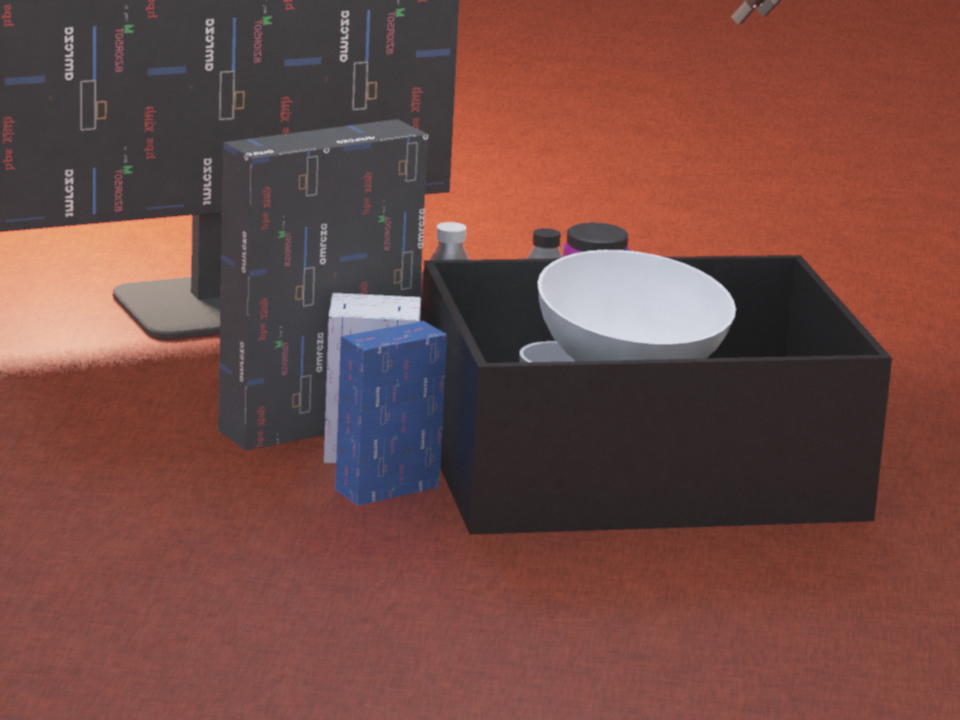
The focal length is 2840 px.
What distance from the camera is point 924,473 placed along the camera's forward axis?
2.88 meters

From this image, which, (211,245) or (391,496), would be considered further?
(211,245)

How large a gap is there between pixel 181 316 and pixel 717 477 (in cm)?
73.9

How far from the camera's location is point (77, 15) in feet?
9.94

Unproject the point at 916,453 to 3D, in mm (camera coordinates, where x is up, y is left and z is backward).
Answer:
(-96, -449, -2924)

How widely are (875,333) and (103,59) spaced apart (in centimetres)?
92.8

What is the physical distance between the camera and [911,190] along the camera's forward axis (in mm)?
3782

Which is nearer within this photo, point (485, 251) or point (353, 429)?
point (353, 429)

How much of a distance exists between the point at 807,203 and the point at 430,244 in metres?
0.54

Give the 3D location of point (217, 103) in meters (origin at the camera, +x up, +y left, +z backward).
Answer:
(0.283, 0.289, -3.131)

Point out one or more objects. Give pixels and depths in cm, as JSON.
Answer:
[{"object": "bowl", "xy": [633, 307], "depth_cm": 288.6}, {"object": "box", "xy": [390, 412], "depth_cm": 271.4}]

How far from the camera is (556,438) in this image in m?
2.66

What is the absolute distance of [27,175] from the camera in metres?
3.07

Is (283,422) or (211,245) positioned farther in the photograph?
(211,245)

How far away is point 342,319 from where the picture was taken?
2.77 metres

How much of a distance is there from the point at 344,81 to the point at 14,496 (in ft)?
2.34

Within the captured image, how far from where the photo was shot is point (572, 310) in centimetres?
286.1

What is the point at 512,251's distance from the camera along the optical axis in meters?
3.46
